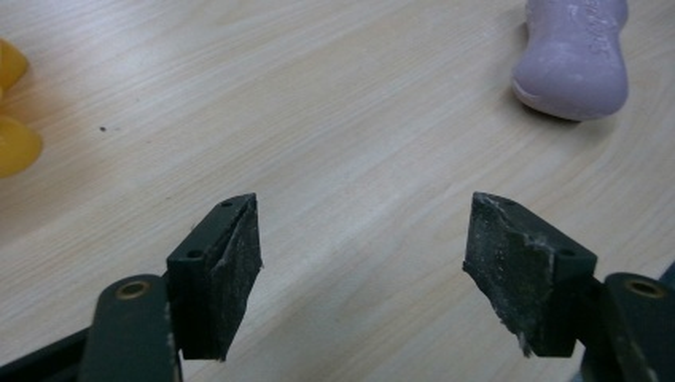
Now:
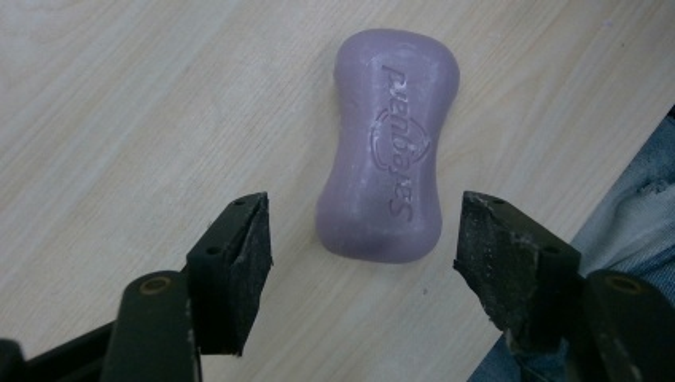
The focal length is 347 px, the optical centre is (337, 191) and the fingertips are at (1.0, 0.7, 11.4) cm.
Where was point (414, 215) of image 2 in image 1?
[611, 56]
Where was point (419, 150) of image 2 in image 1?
[609, 25]
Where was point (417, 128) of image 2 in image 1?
[607, 13]
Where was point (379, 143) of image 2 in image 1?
[576, 15]
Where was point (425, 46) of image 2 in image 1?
out of view
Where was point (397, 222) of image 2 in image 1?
[597, 58]
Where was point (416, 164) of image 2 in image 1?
[608, 31]
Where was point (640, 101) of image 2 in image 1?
out of view
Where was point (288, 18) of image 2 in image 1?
out of view
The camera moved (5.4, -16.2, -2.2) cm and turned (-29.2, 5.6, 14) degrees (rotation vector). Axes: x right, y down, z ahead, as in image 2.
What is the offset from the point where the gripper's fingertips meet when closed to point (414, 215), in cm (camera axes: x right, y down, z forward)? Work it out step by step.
Same point in image 1: (611, 56)
Lens distortion: small
Corrected for the turn = (611, 56) rotated by (29.2, -5.6, -14) degrees = (599, -304)
Shift in y = -304 - 215 = -519 px
Pixels from centre = -304 - 191 = -495 px
Depth = (focal length * move down - pixels from centre * move ahead) / shift = (347 * (-16.2) - (-495) * (-2.2)) / (-519) = (-5621.4 - 1089) / (-519) = -6710.4 / (-519) = 12.9 cm
Right of the camera = (x - centre x) * depth / focal length = (414 - 337) * 12.9 / 347 = 2.9 cm
Down from the camera = (y - centre y) * depth / focal length = (215 - 191) * 12.9 / 347 = 0.9 cm
From the fingertips = (right, down, depth) - fingertips = (2.9, 0.9, 12.9) - (1.0, 0.7, 11.4) = (1.9, 0.2, 1.5) cm
Would closing now pinch that exact spot? maybe
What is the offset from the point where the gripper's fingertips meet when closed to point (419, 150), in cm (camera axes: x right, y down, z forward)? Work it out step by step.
Same point in image 1: (609, 25)
Lens distortion: small
Corrected for the turn = (609, 25) rotated by (29.2, -5.6, -14) degrees = (604, -376)
Shift in y = -376 - 150 = -526 px
Pixels from centre = -376 - 191 = -567 px
Depth = (focal length * move down - pixels from centre * move ahead) / shift = (347 * (-16.2) - (-567) * (-2.2)) / (-526) = (-5621.4 - 1247.4) / (-526) = -6868.8 / (-526) = 13.1 cm
Right of the camera = (x - centre x) * depth / focal length = (419 - 337) * 13.1 / 347 = 3.1 cm
Down from the camera = (y - centre y) * depth / focal length = (150 - 191) * 13.1 / 347 = -1.5 cm
From the fingertips = (right, down, depth) - fingertips = (3.1, -1.5, 13.1) - (1.0, 0.7, 11.4) = (2.1, -2.2, 1.7) cm
Would closing now pinch that exact spot? no
